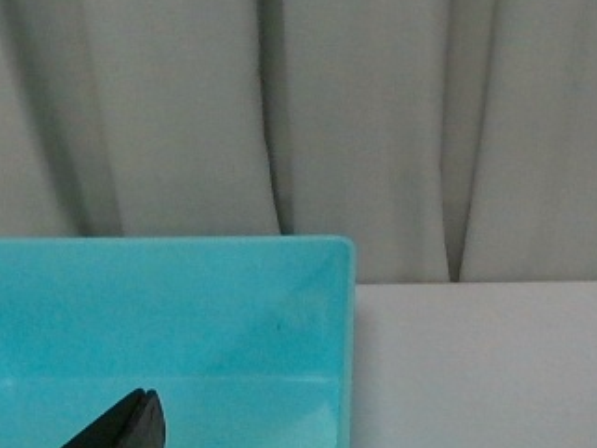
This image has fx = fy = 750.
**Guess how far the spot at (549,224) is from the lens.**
52.9 cm

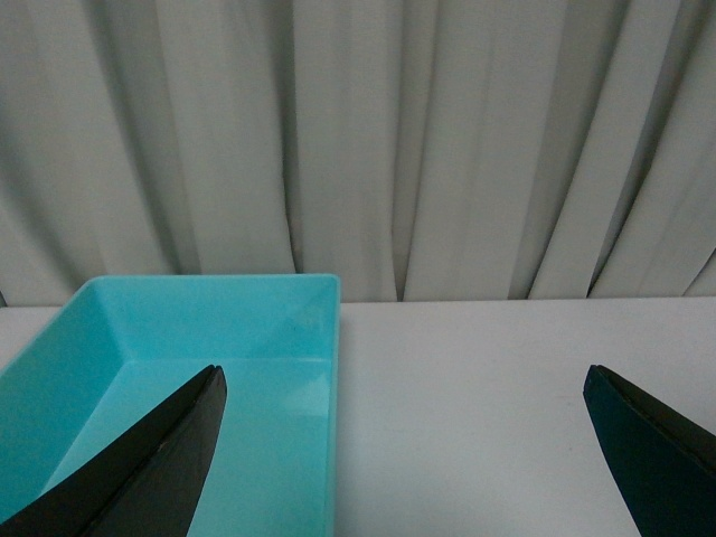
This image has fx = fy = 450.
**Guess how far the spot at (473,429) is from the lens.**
41.0 cm

